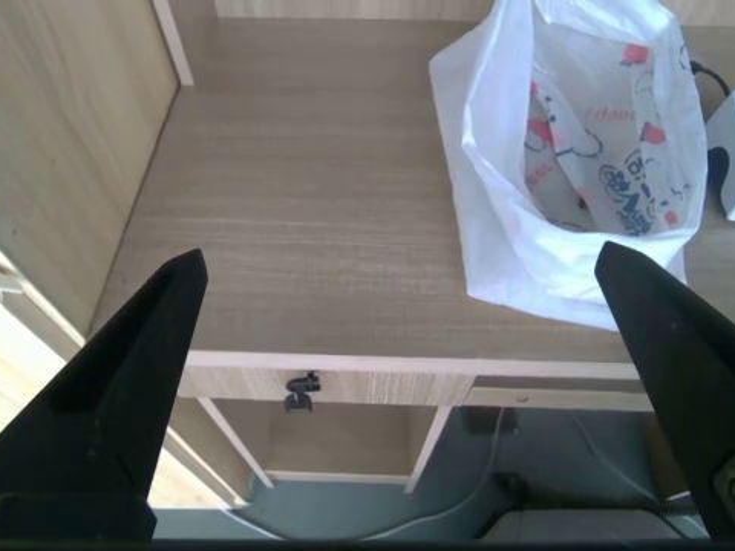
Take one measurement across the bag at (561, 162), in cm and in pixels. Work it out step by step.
True size: about 19.1 cm
Edges: (452, 182), (705, 138)
Size in the image = sqrt((705 - 452)^2 + (182 - 138)^2) = 257 px
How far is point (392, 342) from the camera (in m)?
0.385
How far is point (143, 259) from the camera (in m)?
0.430
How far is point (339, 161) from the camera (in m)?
0.492
